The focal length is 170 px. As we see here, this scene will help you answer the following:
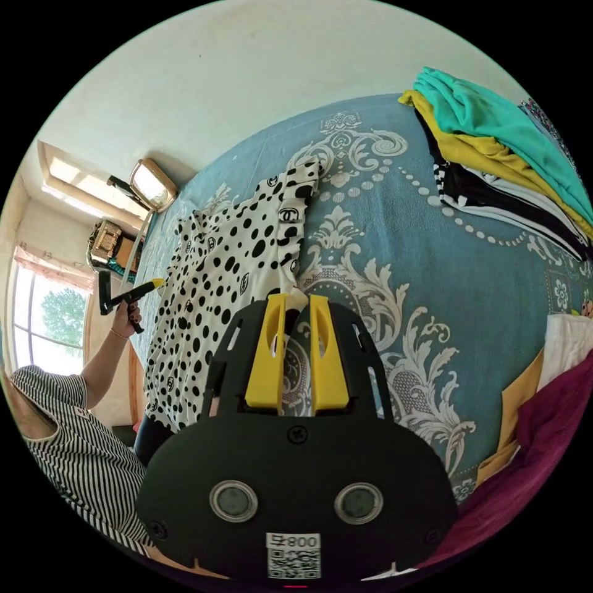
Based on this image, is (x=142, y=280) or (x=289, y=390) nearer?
(x=289, y=390)

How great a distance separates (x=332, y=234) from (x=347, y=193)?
10.4 centimetres

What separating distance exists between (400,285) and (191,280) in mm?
587

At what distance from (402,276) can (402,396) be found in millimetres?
170

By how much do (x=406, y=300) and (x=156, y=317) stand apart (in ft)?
2.970

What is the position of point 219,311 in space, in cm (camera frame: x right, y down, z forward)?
(-19.5, 2.5, 40.7)

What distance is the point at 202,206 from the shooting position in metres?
0.674

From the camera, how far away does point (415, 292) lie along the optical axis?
21.2 centimetres

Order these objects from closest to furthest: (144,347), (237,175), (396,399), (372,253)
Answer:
(396,399) < (372,253) < (237,175) < (144,347)

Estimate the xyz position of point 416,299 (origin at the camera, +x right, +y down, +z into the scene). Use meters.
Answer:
(0.165, -0.002, 0.209)

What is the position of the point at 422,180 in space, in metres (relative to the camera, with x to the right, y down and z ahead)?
(0.241, -0.232, 0.232)

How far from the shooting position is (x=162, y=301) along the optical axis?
0.645m

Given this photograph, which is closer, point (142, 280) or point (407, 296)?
point (407, 296)

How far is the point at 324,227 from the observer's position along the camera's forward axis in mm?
312

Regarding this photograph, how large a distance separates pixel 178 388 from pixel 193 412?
122 millimetres

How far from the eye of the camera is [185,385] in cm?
41.6

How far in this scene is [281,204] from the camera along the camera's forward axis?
0.362 metres

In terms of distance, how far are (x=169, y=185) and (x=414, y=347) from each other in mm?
1731

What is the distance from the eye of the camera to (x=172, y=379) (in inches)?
18.34

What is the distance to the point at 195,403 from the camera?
0.374 m

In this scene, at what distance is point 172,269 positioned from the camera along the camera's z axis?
2.163ft

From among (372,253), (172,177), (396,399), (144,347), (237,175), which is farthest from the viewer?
(172,177)

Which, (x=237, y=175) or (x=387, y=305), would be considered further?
(x=237, y=175)
